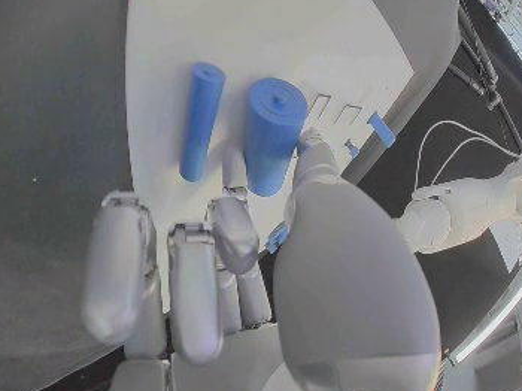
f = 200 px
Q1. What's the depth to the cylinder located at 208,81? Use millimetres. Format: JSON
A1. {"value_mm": 70}

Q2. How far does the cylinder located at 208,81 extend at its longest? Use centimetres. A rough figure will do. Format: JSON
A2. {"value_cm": 5}

